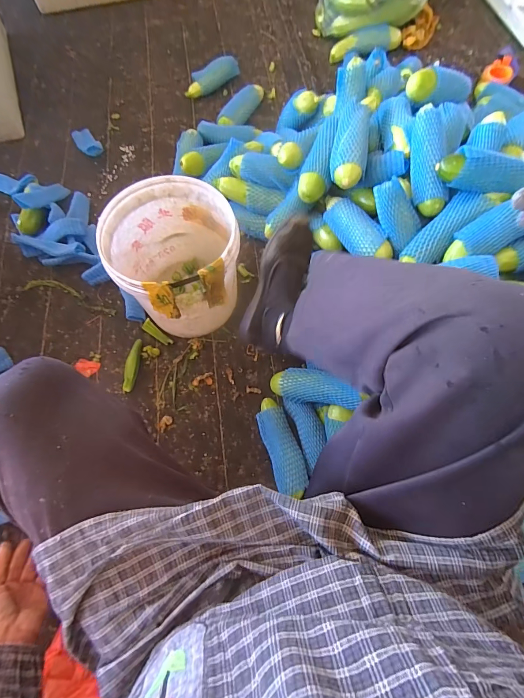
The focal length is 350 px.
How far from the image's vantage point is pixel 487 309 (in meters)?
0.245

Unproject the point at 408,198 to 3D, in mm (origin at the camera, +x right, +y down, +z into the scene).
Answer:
(282, -291, 684)

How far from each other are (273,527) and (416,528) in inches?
5.15

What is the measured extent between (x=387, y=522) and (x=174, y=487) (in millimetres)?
222

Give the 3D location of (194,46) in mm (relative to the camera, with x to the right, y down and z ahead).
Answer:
(-241, -1086, 1269)

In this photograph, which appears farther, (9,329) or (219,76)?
(219,76)

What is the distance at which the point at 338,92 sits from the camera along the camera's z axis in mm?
842

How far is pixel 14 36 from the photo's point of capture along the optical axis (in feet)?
4.264

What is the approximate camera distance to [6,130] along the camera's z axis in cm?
106.3

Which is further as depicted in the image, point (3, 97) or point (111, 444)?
point (3, 97)

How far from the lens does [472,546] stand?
11.93 inches

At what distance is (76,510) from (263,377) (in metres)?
0.503

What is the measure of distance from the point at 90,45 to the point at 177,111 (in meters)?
0.516

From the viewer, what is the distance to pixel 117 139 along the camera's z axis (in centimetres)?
108.2

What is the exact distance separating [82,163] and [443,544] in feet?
4.076

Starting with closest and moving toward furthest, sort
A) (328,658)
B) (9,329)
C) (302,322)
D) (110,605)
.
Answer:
(328,658) → (110,605) → (302,322) → (9,329)

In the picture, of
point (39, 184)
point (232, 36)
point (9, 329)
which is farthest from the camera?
point (232, 36)

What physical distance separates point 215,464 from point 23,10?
1.827 meters

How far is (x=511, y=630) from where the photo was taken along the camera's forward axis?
640 mm

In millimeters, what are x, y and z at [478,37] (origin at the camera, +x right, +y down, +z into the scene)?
(768, -1108, 1259)

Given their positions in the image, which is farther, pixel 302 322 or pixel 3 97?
pixel 3 97

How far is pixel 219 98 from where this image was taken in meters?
1.161

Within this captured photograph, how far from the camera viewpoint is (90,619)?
1.105 ft
